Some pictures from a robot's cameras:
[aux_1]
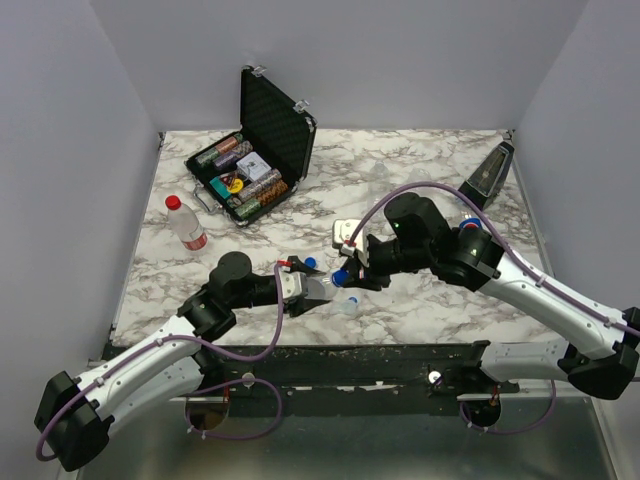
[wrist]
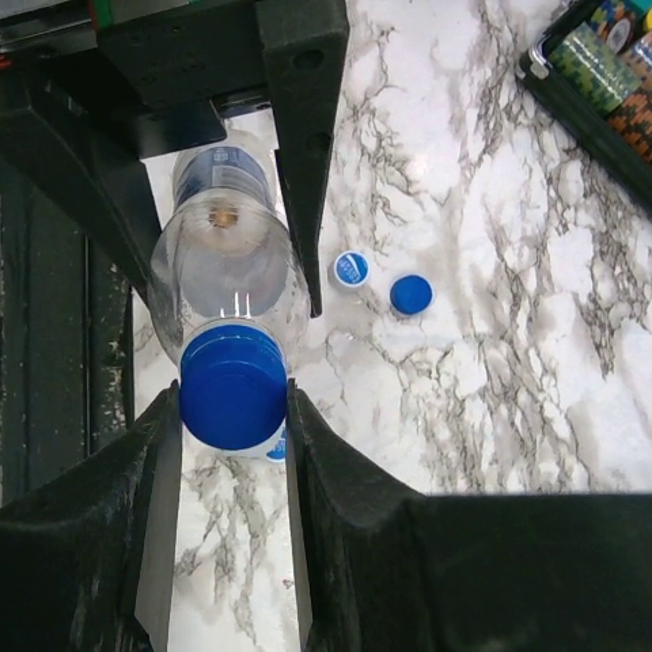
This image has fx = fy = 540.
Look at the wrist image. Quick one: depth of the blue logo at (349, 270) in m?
About 0.405 m.
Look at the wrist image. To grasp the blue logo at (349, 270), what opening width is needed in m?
About 0.027 m.
